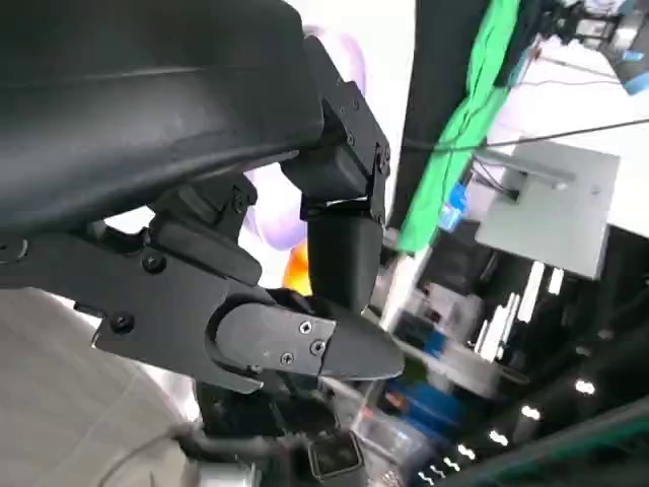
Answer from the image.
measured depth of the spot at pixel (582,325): 3546 mm
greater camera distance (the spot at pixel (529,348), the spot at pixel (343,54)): The spot at pixel (529,348)
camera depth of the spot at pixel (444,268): 1923 mm
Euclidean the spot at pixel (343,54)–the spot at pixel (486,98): 584 mm
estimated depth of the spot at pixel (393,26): 481 mm
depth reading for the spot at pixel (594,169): 1184 mm
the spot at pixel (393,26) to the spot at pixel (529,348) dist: 4464 mm
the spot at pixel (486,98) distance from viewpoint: 814 mm
